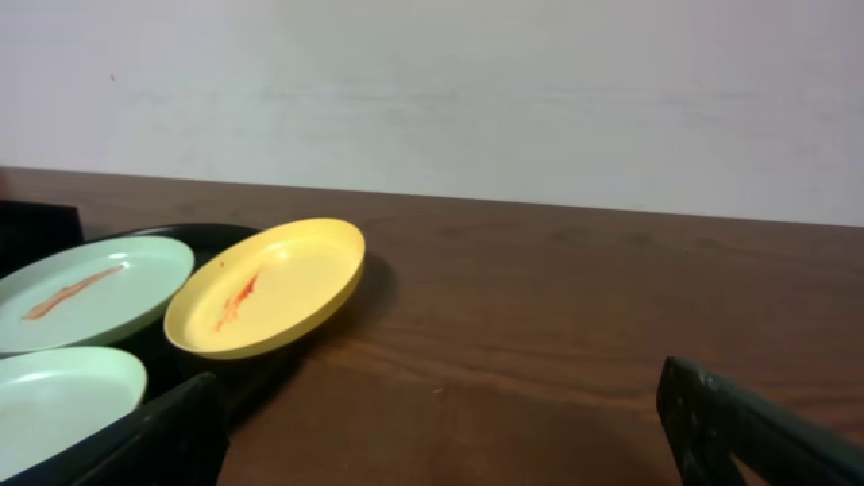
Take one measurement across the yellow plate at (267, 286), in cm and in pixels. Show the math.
Actual size ≈ 17.6 cm
Edges: (169, 340), (364, 242)
Apparent size = √((364 − 169)² + (340 − 242)²) = 218 px
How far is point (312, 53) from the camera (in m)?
0.589
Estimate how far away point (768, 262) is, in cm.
45.7
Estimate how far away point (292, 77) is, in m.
0.612
